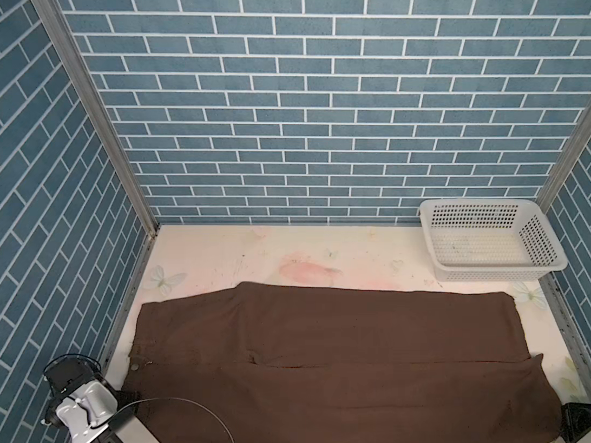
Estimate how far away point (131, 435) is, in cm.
44.1
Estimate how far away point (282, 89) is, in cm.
93.3
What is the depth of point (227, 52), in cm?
86.2
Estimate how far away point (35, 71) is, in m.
0.77
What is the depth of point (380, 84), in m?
0.92
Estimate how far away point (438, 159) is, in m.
1.08
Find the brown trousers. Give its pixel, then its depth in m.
(257, 371), 0.909 m
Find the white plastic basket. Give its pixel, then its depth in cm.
(467, 239), 120.0 cm
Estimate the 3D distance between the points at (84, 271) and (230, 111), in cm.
51.2
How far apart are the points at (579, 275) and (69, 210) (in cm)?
125.2
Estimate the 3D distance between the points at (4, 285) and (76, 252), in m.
0.21
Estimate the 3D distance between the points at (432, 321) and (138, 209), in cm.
90.9
